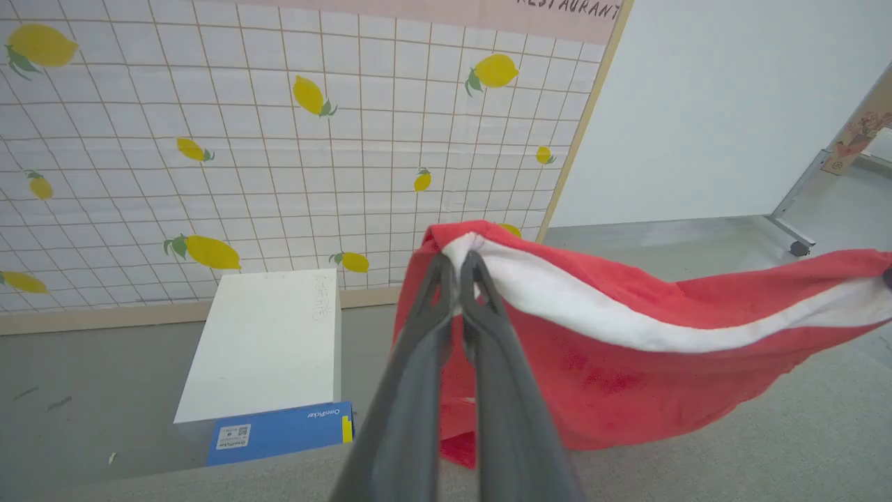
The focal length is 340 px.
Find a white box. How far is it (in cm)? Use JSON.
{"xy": [265, 368], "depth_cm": 54.0}
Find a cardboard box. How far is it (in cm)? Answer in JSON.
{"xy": [286, 431], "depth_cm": 46.6}
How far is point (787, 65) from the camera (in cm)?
86.8
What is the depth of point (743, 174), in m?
1.119
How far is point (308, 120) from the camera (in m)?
0.516
